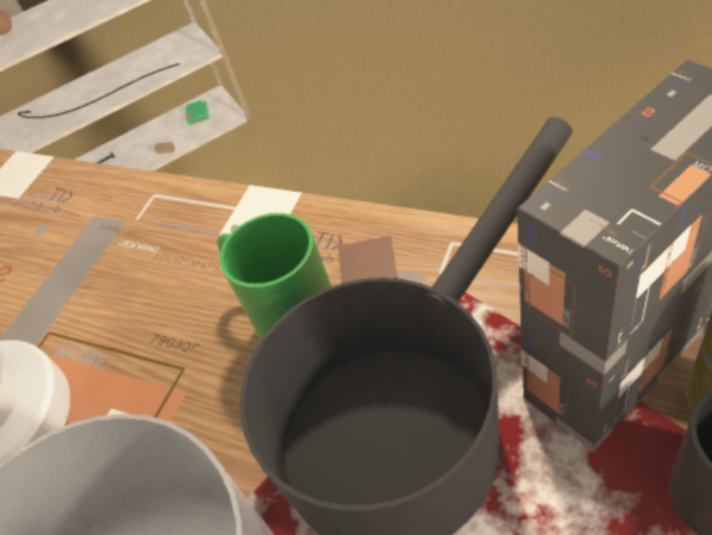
Which has the larger distance to the camera, the pot located at (388, 394) or the box located at (638, 244)? Answer: The pot
Which has the larger distance to the camera, the point at (46, 227) or the point at (30, 534)? Answer: The point at (46, 227)
Which has the larger distance to the camera, the point at (673, 282) or the point at (246, 457)? Answer: The point at (246, 457)
Which has the larger distance to the camera, the point at (378, 349) or the point at (635, 53)? Answer: The point at (635, 53)
How far away does the point at (564, 427) sit from the point where this was shot? Answer: 50.7 centimeters
Find the real distance, not the image one, between the pot located at (388, 394) and the box located at (638, 244). Answer: 26.3 centimeters
How far from the point at (46, 227) is the point at (30, 534)? Answer: 38.1 centimeters
